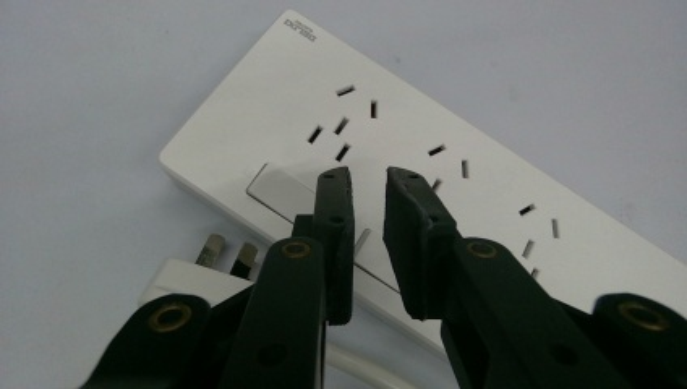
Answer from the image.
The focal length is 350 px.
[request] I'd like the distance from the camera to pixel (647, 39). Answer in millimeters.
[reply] 209 millimetres.
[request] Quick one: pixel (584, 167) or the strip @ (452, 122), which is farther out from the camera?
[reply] Pixel (584, 167).
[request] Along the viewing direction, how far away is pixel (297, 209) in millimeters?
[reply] 126 millimetres.
